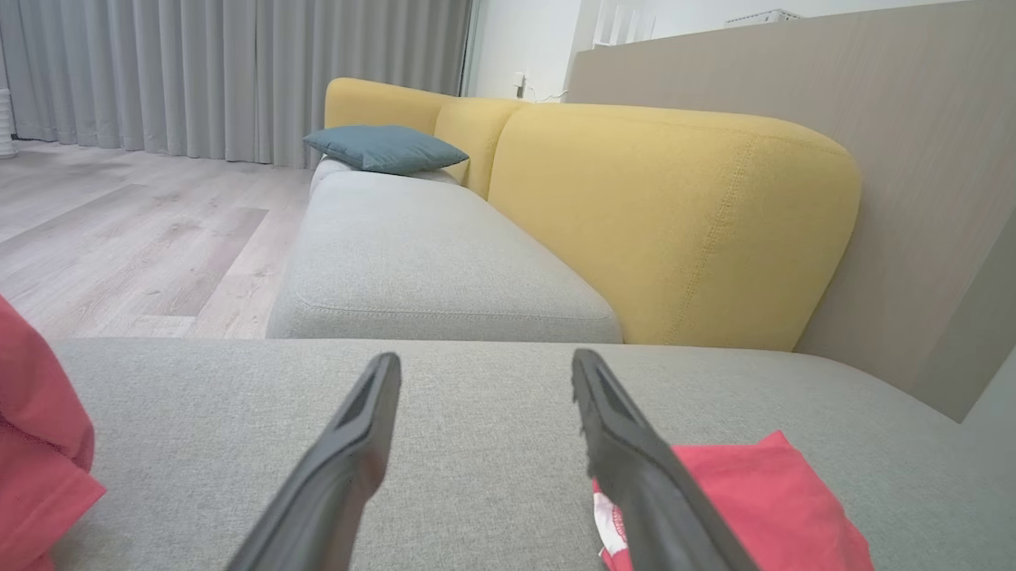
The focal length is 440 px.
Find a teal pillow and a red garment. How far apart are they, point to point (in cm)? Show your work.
Teal pillow: pixel (388, 150), depth ≈ 160.0 cm
Red garment: pixel (1, 489), depth ≈ 17.5 cm
Difference across the image ≈ 72.7 cm
Depth difference = 160.0 − 17.5 = 142.5 cm
Straight-line distance = √(difference across the image² + depth difference²) = √(72.7² + 142.5²) = 160.0 cm
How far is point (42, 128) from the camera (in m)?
2.832
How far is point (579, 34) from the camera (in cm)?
169.5
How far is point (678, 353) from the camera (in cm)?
56.4
